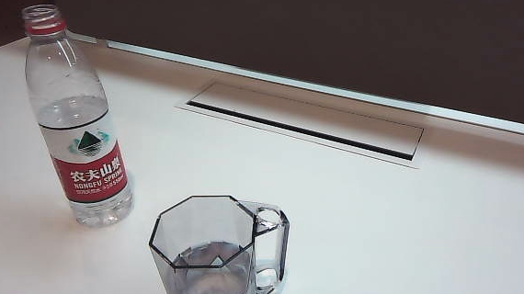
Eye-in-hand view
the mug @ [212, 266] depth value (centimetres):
29
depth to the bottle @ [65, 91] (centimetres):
38
